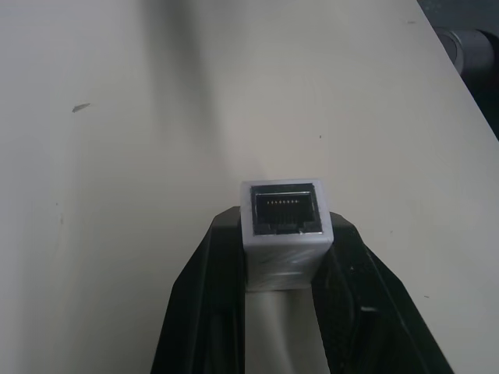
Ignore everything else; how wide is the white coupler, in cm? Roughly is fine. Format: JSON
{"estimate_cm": 2}
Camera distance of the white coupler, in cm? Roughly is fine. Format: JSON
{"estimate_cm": 7}
